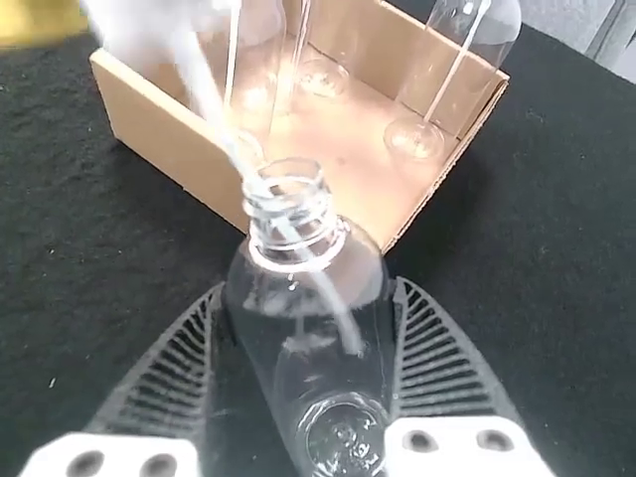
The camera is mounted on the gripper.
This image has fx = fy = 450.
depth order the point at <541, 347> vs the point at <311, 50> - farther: The point at <311, 50>
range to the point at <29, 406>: 6.7 in
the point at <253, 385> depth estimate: 7.3 in
